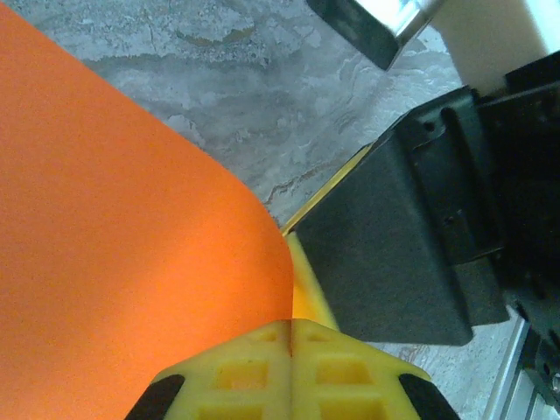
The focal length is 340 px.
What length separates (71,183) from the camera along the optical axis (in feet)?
0.38

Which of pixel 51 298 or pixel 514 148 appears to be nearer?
pixel 514 148

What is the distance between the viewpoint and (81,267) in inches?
4.48

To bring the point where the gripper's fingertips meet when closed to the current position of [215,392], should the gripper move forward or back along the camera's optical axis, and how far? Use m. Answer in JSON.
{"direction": "back", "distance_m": 0.034}

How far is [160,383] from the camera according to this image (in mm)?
61

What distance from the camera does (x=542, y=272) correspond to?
7.7cm

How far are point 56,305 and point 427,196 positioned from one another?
0.385 ft

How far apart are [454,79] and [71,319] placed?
0.900 ft

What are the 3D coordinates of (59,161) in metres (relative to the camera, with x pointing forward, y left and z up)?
(0.114, 0.075, 0.016)

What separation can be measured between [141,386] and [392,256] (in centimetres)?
9.7

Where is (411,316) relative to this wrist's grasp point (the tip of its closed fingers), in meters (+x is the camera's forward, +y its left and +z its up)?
(-0.003, -0.032, 0.007)

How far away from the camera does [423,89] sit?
0.23 m

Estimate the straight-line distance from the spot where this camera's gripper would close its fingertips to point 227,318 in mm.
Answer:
50

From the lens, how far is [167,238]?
0.423 feet

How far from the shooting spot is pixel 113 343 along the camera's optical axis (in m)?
0.12

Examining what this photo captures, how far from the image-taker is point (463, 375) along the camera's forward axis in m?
0.22

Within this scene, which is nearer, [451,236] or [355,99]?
[451,236]

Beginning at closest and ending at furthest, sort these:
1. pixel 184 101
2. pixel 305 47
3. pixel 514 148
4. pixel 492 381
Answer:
pixel 514 148, pixel 184 101, pixel 305 47, pixel 492 381

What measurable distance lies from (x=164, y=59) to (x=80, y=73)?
0.03m

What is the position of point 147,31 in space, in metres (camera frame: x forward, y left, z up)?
(0.136, 0.055, 0.072)

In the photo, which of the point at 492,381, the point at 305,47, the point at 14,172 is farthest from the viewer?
the point at 492,381

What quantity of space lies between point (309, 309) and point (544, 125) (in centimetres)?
7.1

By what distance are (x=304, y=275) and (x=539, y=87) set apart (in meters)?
0.07

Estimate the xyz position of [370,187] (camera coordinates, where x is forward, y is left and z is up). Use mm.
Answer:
(85, -21, 6)

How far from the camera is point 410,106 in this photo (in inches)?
8.63

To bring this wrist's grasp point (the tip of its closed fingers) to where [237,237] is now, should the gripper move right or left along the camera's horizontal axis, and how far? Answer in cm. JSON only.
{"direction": "left", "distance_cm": 2.1}

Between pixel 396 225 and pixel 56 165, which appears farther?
pixel 56 165
